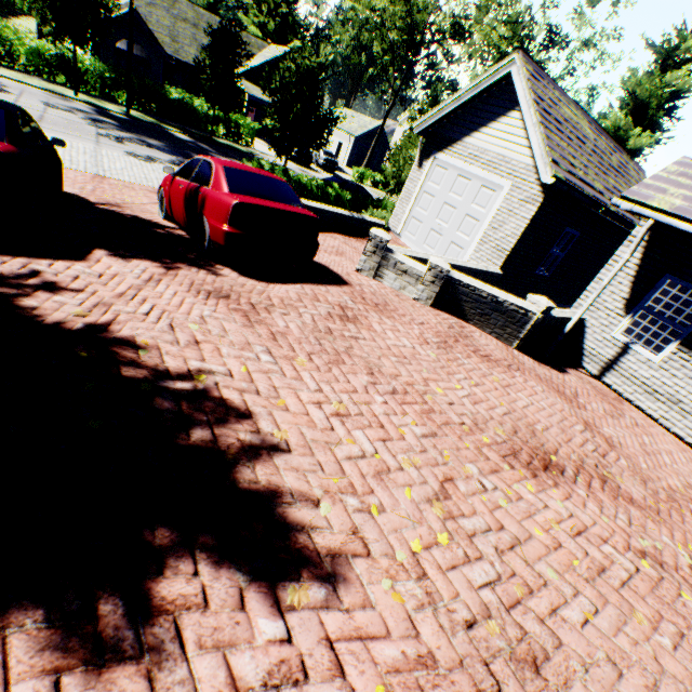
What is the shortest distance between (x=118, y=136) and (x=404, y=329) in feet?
57.8

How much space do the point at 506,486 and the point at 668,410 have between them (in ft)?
20.4

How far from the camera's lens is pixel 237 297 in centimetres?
486

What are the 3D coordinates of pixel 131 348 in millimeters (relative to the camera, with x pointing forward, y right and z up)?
(3332, -2067, -26)

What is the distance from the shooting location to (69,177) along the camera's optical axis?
9523 mm

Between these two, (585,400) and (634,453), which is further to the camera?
(585,400)

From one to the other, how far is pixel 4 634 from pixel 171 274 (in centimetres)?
432

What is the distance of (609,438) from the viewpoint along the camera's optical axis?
586 centimetres

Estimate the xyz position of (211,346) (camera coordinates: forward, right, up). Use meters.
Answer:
(3.78, -1.47, -0.01)

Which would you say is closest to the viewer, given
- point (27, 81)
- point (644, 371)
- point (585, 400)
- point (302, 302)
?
point (302, 302)

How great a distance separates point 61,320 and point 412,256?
21.4 feet

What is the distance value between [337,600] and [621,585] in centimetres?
287

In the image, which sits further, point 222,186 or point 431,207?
point 431,207

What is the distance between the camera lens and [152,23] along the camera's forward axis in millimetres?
28516

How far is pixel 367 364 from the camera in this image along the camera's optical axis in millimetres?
4594

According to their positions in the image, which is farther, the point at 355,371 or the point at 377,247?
the point at 377,247

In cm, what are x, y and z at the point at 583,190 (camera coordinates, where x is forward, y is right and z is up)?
(947, 649, 425)

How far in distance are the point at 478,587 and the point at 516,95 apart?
1191 cm

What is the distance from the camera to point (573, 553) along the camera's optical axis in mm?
3295

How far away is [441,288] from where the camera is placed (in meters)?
7.09

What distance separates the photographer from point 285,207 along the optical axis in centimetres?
588

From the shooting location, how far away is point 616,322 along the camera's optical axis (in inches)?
313

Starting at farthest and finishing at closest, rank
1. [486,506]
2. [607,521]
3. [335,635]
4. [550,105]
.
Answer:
[550,105] > [607,521] > [486,506] > [335,635]
